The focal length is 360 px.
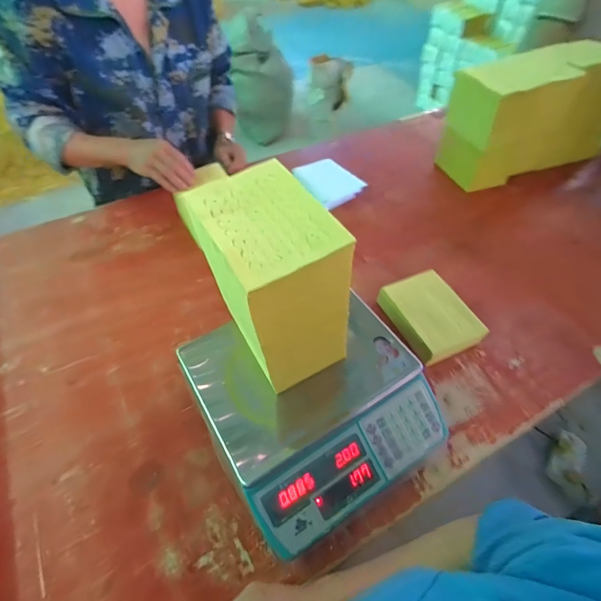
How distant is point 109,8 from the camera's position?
2.287 feet

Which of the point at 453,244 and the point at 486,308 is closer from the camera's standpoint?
the point at 486,308

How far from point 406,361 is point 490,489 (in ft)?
3.188

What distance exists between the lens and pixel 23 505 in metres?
0.500

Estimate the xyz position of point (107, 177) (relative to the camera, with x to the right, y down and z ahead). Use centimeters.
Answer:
(-49.6, -31.7, 93.0)

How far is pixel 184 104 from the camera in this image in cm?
86.8

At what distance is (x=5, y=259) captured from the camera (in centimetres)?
73.9

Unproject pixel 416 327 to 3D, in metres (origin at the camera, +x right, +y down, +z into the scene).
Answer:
(0.201, 0.047, 0.626)

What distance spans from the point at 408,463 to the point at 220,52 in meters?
1.051

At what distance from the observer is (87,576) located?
459 mm

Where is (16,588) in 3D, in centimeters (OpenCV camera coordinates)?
(-35.0, 35.6, 44.5)

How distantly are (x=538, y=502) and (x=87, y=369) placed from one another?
1488mm

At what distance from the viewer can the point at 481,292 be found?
0.725m

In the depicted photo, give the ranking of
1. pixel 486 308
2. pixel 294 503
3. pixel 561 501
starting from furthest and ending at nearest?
pixel 561 501
pixel 486 308
pixel 294 503

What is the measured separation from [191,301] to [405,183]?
637 millimetres

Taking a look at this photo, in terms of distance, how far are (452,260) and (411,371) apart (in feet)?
1.133

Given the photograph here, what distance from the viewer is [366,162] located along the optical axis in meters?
1.017

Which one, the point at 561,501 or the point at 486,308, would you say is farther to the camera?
the point at 561,501

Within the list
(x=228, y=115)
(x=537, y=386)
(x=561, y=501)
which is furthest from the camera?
(x=561, y=501)

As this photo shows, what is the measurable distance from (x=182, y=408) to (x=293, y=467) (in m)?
0.217

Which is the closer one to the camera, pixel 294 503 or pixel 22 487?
pixel 294 503

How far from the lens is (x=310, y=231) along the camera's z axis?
0.356 metres

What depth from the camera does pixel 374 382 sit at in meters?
0.517
